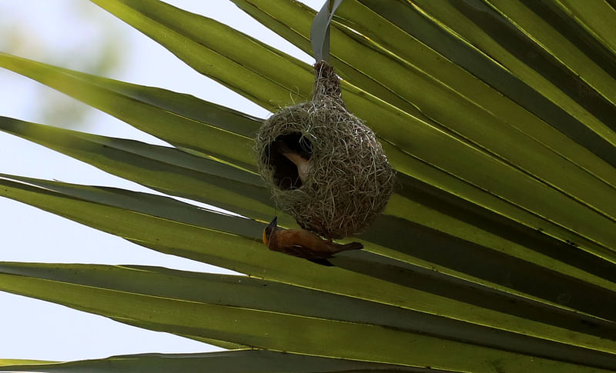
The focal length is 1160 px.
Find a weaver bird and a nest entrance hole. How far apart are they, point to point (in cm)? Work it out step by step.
Weaver bird: pixel (303, 244), depth ≈ 137.7 cm
Nest entrance hole: pixel (288, 159), depth ≈ 155.0 cm
Offset across the image ≈ 10.7 cm
Depth offset = 155.0 - 137.7 = 17.3 cm
Straight-line distance = √(offset across the image² + depth offset²) = √(10.7² + 17.3²) = 20.3 cm
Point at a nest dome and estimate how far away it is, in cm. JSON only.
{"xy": [325, 163], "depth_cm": 140.2}
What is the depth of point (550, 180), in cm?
158.4
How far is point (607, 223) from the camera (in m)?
1.547
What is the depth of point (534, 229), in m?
1.586
